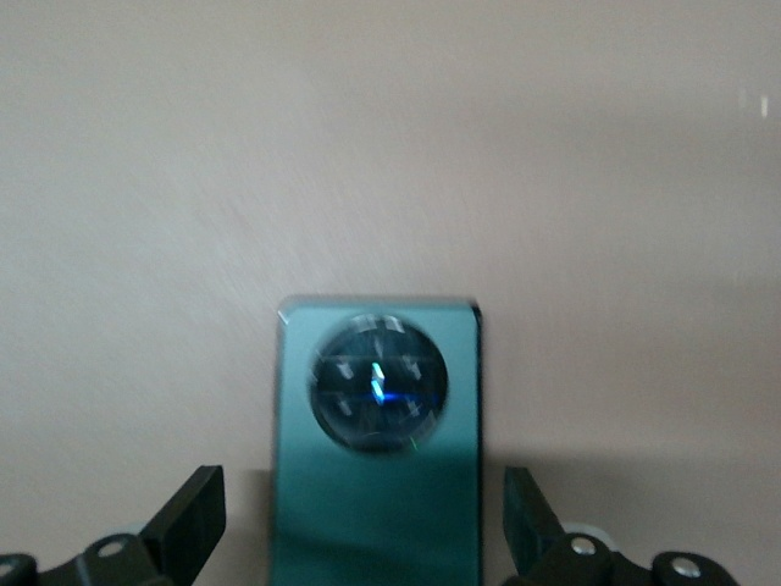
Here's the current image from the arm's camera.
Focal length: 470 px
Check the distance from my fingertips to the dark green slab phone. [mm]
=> 10
